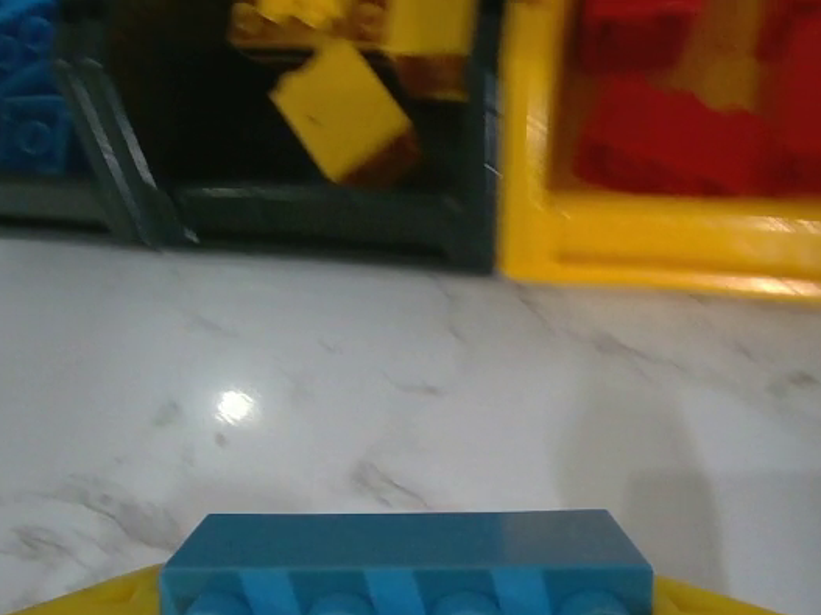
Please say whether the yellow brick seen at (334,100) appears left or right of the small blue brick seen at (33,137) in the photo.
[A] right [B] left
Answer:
A
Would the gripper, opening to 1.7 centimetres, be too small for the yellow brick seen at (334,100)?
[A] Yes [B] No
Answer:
A
